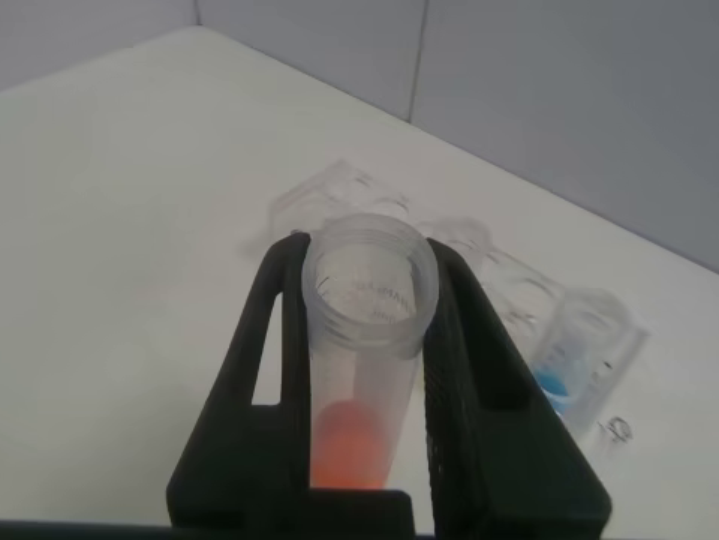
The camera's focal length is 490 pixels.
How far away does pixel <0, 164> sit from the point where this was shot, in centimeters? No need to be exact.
It's about 47 cm away.
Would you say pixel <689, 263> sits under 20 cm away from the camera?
No
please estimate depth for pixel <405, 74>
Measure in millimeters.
520 mm or so.
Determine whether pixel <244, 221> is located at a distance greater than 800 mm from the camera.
No
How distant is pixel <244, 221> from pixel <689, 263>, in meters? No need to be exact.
Looks like 0.38 m.
